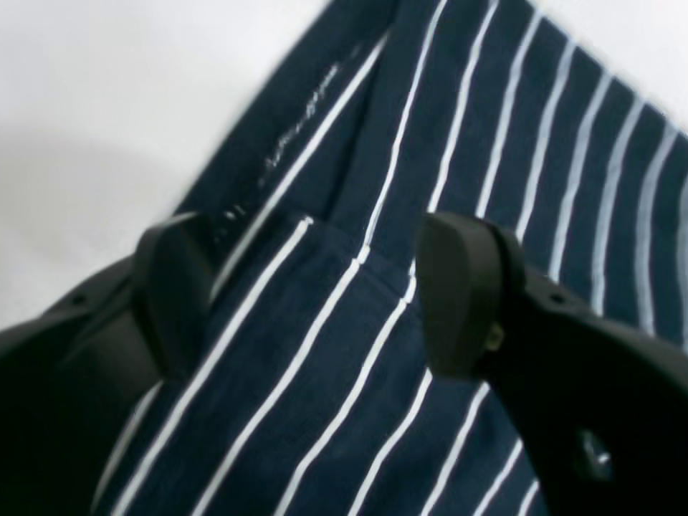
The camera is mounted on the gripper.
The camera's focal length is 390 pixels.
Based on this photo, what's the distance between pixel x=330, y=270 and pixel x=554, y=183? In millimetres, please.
Best guess: 136 millimetres.
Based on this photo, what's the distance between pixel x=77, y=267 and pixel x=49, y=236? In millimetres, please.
Best guess: 14 millimetres.
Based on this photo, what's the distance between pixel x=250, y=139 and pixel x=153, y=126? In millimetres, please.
Best guess: 37 millimetres.
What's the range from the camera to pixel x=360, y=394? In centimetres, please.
Pixel x=360, y=394 sits about 16.9 centimetres away.
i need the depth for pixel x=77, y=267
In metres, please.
That's 0.134 metres.
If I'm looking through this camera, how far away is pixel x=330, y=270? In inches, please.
That's 6.5 inches.
